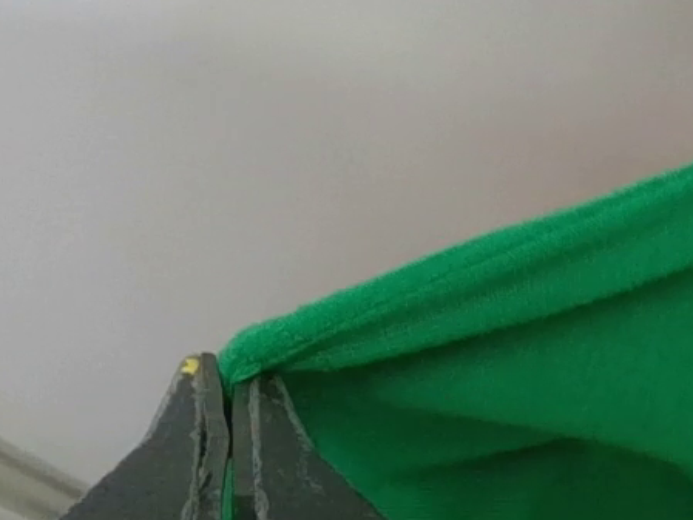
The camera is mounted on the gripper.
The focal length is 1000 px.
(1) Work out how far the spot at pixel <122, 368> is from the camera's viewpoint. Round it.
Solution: 65 cm
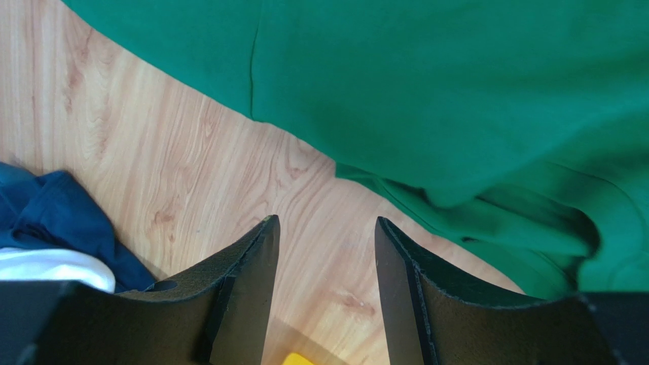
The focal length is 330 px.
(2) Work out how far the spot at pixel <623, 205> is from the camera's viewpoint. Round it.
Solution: 16 cm
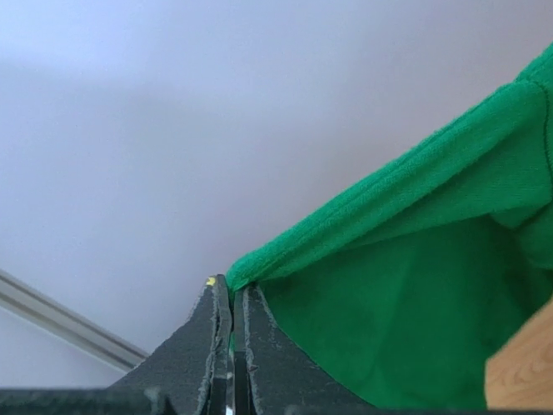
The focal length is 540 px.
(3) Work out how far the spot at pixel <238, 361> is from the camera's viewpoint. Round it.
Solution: 9 cm
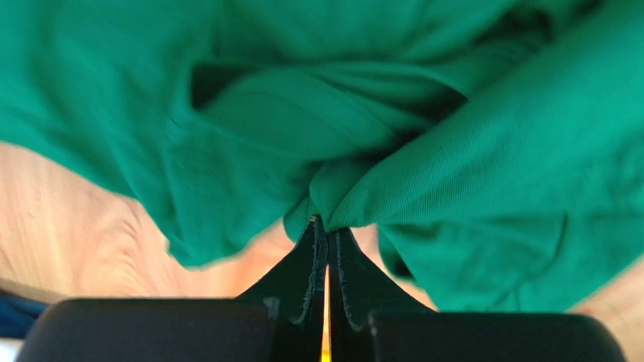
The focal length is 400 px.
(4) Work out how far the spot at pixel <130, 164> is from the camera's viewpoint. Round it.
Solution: 17 cm
